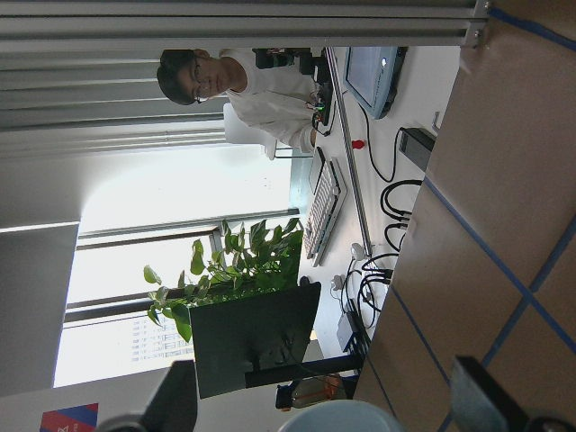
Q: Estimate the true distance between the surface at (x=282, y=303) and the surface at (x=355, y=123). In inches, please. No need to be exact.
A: 19 in
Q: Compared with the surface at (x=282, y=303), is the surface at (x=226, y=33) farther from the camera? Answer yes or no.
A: no
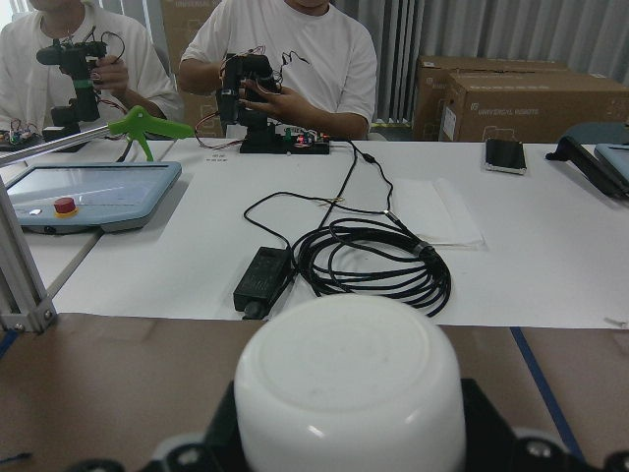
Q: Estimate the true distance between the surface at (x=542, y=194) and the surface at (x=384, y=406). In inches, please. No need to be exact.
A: 33 in
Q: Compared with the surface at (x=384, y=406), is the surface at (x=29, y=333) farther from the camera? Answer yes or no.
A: yes
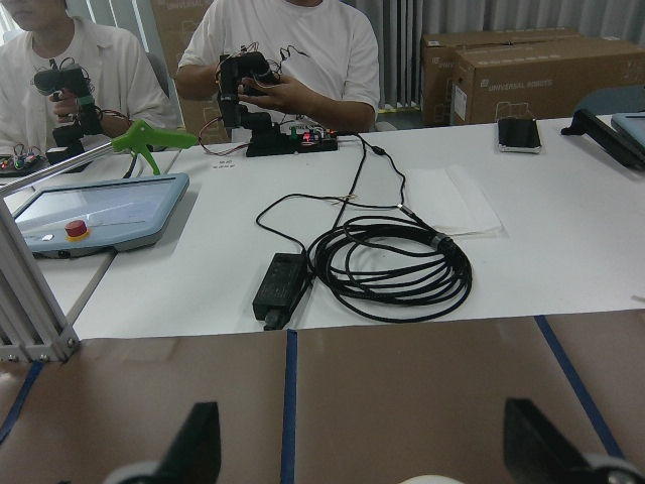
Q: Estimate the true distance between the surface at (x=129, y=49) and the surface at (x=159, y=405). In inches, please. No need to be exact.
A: 50 in
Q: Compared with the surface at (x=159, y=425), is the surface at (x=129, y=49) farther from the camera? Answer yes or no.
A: yes
